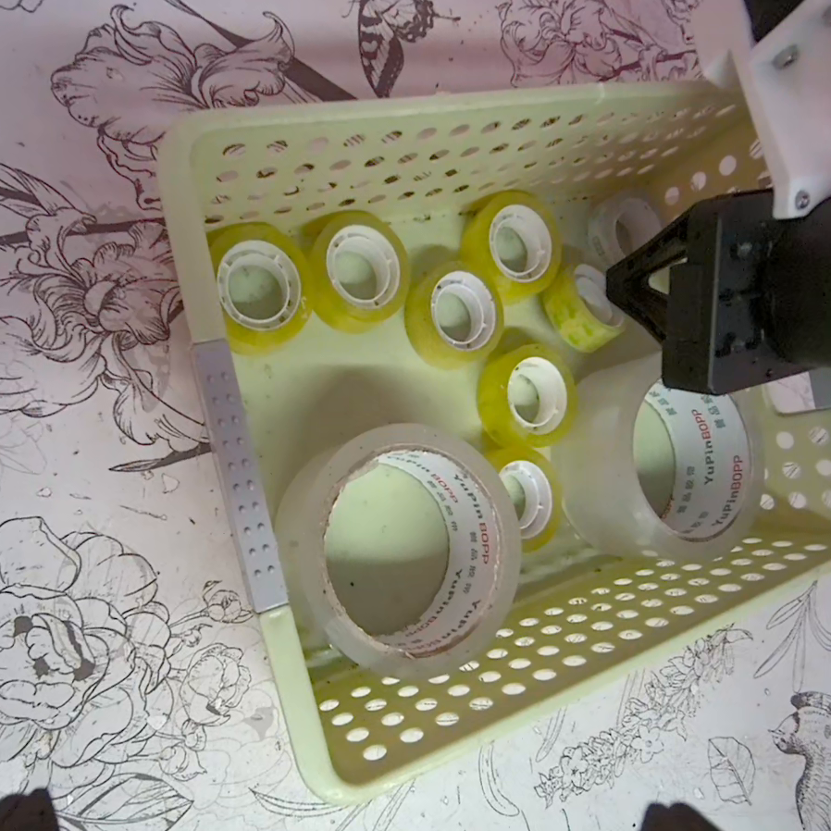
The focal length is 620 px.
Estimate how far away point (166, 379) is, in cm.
26.2
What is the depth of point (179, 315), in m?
0.265
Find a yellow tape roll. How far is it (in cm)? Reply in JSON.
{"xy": [264, 297], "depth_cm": 27.2}
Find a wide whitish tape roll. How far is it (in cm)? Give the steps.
Pixel: (659, 466)
Opposite edges: (553, 449), (758, 463)
Apparent size = sqrt((758 - 553)^2 + (463 - 449)^2) = 205 px
True size ≈ 10.1 cm
Distance from the camera = focal length * true size / apparent size = 620 * 10.1 / 205 = 30.5 cm
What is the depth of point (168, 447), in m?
0.262
